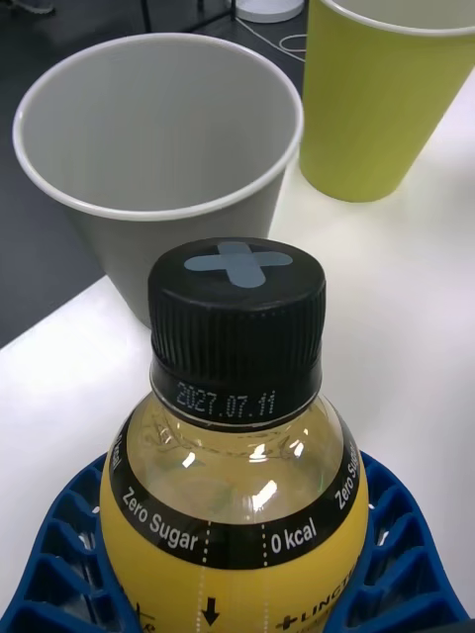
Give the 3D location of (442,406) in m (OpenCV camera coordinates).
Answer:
(0.221, 0.093, 0.413)

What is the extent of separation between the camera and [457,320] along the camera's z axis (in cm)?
46.1

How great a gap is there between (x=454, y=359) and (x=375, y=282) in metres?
0.127

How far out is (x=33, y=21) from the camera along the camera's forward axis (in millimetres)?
2224

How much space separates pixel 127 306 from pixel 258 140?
237 mm

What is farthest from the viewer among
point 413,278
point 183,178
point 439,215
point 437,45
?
point 439,215

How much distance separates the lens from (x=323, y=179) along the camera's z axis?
0.537 metres

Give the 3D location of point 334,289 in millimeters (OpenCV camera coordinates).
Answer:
(122, -36, 481)

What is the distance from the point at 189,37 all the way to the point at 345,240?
0.297 metres

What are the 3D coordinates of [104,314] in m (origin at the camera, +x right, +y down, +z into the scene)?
(-0.156, -0.005, 0.461)

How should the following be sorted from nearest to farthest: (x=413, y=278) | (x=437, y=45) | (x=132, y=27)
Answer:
(x=437, y=45) < (x=413, y=278) < (x=132, y=27)

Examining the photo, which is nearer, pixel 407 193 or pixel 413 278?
pixel 413 278

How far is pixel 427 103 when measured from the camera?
1.342 feet

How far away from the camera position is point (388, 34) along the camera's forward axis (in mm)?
342

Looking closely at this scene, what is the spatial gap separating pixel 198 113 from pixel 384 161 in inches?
9.61

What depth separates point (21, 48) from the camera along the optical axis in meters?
2.055

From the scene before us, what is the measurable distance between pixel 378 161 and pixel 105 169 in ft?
1.070

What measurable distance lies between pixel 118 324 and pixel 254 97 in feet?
0.913

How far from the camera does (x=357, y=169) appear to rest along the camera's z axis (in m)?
0.496

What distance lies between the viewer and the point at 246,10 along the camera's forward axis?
2.060 meters

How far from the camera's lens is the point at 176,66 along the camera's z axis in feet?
1.138

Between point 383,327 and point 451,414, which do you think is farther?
point 383,327

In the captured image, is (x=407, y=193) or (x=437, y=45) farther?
(x=407, y=193)
